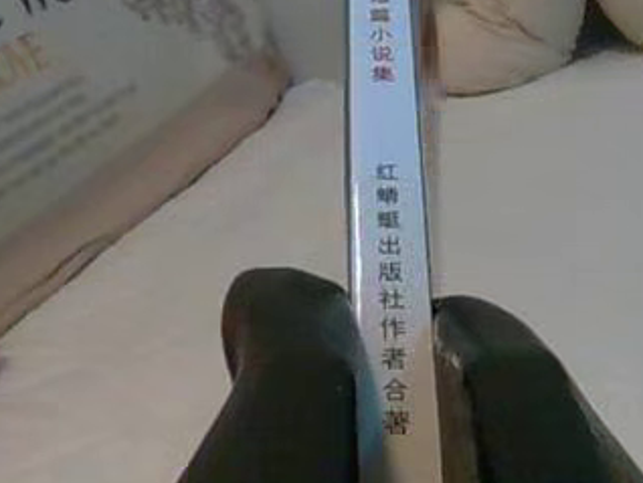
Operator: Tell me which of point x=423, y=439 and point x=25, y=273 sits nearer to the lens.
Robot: point x=423, y=439
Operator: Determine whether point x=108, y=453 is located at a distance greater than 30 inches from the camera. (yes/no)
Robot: No
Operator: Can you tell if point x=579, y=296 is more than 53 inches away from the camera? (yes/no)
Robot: No
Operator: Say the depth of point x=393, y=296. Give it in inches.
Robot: 3.9
